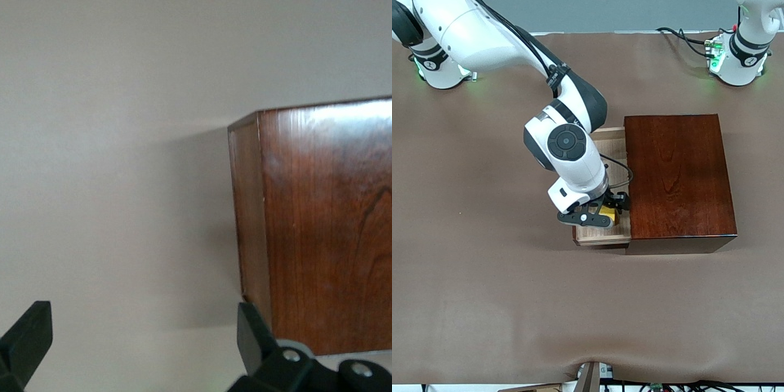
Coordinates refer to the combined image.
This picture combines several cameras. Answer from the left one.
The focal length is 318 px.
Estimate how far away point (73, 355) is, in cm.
67.5
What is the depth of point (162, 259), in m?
0.642
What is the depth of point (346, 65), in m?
0.586
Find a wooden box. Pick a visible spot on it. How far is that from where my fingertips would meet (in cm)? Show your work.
Where the fingertips would meet: at (144, 319), depth ≈ 16.4 cm
Wooden box: at (332, 221), depth ≈ 41.1 cm
Forward = object depth − fingertip depth = 41.1 − 16.4 = 24.7 cm
Right of the fingertips ≈ 23.0 cm
Down from the fingertips ≈ -3.4 cm
Distance = √(forward² + right² + down²) = √(24.7² + 23.0² + (-3.4)²) = 33.9 cm
